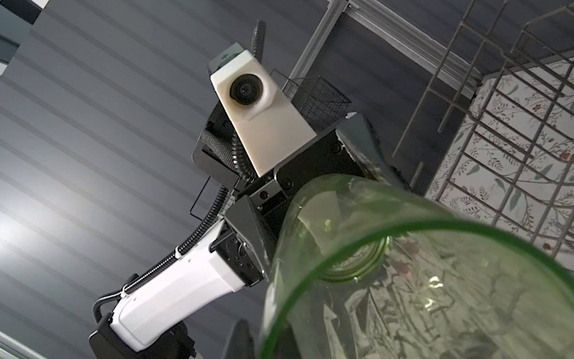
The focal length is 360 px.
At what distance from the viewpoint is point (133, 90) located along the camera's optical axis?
76.8cm

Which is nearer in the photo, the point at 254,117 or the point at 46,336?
the point at 254,117

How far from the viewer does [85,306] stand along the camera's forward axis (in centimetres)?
79.4

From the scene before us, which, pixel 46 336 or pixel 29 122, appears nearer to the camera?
pixel 29 122

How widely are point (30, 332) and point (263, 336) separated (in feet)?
3.045

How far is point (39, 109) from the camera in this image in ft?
2.421

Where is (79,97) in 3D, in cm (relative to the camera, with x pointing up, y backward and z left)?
(17.1, -75.0, 46.0)

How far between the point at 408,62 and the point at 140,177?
0.685m

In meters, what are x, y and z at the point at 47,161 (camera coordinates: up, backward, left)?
(0.038, -0.751, 0.526)

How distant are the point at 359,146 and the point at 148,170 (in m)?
0.680

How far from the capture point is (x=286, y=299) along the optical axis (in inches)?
3.28

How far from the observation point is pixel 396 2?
790mm

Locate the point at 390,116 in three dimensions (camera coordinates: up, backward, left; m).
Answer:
(0.148, -0.880, -0.249)

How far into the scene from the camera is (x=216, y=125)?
1.009ft

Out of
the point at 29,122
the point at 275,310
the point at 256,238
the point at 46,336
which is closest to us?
the point at 275,310

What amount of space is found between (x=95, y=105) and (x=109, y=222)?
0.247m

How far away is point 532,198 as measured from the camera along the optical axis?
54.9 centimetres

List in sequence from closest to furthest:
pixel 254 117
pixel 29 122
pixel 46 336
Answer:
pixel 254 117 < pixel 29 122 < pixel 46 336

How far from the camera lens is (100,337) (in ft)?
1.385

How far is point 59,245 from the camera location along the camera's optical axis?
0.773 m

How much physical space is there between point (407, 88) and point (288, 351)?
88.5 centimetres

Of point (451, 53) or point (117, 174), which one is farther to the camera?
point (451, 53)

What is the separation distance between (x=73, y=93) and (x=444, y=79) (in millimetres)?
878
